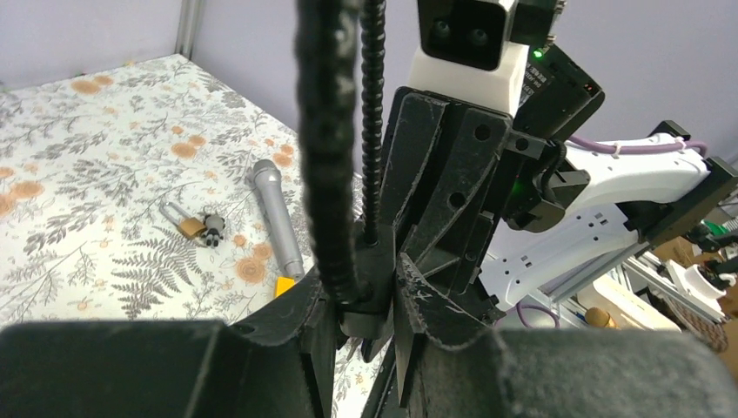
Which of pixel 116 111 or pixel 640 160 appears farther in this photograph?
pixel 116 111

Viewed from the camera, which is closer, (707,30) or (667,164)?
(667,164)

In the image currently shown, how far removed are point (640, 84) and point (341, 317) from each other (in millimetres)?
711

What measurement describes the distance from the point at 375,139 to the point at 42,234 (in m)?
0.532

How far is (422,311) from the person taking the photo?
0.087 meters

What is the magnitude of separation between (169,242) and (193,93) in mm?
392

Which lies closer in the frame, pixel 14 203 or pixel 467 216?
pixel 467 216

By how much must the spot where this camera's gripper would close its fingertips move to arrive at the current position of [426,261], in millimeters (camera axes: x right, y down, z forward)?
(31, 6, 40)

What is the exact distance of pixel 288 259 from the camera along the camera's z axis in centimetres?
56.9

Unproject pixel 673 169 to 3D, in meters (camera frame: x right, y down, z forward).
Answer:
(0.304, -0.044, 0.372)

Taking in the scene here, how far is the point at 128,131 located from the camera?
2.043 ft

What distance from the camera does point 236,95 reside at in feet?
2.748

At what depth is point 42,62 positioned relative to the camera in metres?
0.604

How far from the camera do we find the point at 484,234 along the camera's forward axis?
0.652 feet

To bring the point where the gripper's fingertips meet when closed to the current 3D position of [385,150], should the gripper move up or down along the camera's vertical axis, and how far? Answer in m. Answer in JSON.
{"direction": "up", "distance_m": 0.051}

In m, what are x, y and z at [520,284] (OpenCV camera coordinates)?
(0.202, 0.096, 0.502)

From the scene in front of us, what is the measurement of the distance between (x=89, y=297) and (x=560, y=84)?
516 mm

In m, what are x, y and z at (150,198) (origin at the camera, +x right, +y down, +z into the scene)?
(-0.328, -0.021, 0.555)

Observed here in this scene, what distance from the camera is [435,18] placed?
0.171 m

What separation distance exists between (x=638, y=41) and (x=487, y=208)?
58.5 centimetres

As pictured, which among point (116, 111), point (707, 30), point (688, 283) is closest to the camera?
point (707, 30)

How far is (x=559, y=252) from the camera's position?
49.1cm

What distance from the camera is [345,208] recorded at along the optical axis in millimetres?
68

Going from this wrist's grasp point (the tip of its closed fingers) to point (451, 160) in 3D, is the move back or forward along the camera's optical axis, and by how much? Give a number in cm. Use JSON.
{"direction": "forward", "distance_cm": 2.4}

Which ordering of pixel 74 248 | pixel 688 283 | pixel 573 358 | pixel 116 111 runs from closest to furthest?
1. pixel 573 358
2. pixel 74 248
3. pixel 116 111
4. pixel 688 283

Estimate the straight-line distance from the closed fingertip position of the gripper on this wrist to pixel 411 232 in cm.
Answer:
3.2

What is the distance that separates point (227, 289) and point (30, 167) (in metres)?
0.313
